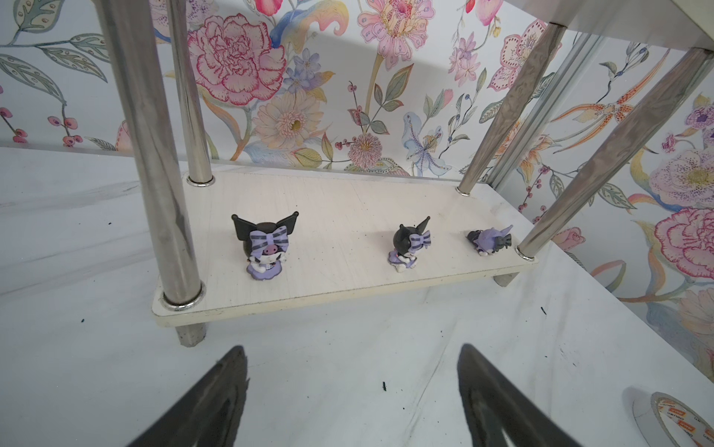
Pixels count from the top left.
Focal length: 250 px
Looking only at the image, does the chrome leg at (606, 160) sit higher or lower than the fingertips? higher
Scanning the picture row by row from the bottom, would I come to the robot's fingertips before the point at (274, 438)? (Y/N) N
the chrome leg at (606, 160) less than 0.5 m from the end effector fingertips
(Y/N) Y
